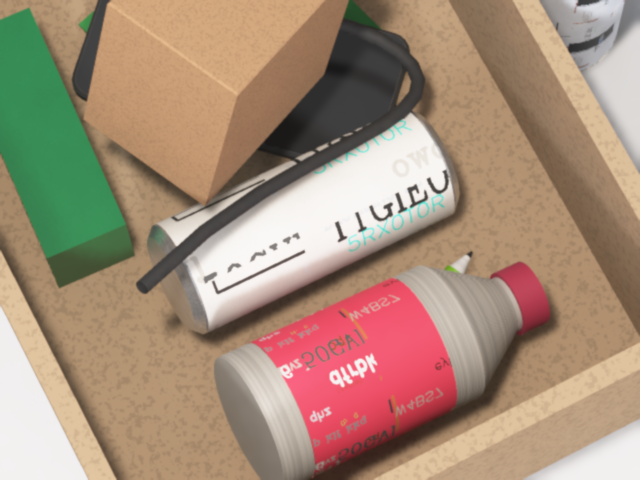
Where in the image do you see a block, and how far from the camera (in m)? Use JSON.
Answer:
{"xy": [54, 160], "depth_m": 1.247}

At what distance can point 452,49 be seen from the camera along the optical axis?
131.3cm

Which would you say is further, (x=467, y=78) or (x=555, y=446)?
(x=467, y=78)

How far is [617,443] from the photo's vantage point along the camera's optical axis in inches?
49.71

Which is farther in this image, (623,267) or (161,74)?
(623,267)

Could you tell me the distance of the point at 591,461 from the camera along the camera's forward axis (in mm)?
1261

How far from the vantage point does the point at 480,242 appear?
4.221 ft

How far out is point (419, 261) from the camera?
4.214 feet

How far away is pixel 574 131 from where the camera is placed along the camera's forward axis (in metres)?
1.20

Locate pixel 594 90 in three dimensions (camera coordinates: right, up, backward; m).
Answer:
(0.128, 0.069, -1.309)

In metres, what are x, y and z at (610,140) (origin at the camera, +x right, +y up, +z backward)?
(0.121, 0.042, -1.176)

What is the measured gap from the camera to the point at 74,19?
1320mm

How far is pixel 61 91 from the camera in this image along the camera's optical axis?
4.122 ft

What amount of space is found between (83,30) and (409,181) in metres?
0.18

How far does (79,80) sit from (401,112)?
15.8 centimetres

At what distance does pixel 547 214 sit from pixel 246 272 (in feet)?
0.51

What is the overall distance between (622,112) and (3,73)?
28.6cm

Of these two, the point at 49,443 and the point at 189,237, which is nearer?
the point at 189,237

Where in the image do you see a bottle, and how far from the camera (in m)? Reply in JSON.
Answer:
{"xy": [372, 366], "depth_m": 1.194}
